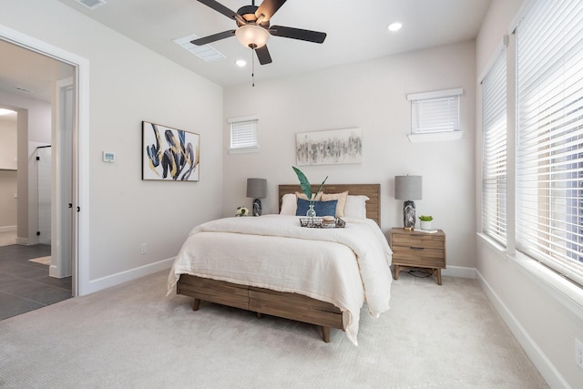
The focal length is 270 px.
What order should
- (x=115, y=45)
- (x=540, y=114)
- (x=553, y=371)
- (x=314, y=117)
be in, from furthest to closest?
1. (x=314, y=117)
2. (x=115, y=45)
3. (x=540, y=114)
4. (x=553, y=371)

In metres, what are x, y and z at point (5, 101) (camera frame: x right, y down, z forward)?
(-5.36, -1.74, 5.08)

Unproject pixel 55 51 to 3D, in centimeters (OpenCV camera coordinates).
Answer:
(-233, -141, 267)

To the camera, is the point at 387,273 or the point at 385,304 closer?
the point at 385,304

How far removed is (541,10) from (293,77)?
10.5ft

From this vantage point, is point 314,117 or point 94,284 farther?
point 314,117

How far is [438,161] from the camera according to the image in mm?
3570

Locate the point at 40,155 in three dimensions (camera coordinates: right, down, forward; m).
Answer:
(-5.20, -0.81, 5.61)

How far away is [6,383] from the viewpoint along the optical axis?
5.17 feet

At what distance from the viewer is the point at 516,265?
6.63ft

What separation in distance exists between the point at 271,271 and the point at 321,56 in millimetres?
3106

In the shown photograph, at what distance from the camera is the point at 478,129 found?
328 centimetres

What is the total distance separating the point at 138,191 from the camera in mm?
3537

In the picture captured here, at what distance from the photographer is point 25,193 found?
5516 millimetres

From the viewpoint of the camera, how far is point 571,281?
1.48 m

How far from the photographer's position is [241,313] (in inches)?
97.9

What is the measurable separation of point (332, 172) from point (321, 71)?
1602mm

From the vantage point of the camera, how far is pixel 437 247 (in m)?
3.17

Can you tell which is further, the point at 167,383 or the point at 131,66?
the point at 131,66

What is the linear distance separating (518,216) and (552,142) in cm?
74

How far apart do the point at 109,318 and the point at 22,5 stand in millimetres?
2925

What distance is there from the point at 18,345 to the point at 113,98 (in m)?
2.56

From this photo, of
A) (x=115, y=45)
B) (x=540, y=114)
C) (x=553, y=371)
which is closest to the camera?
(x=553, y=371)
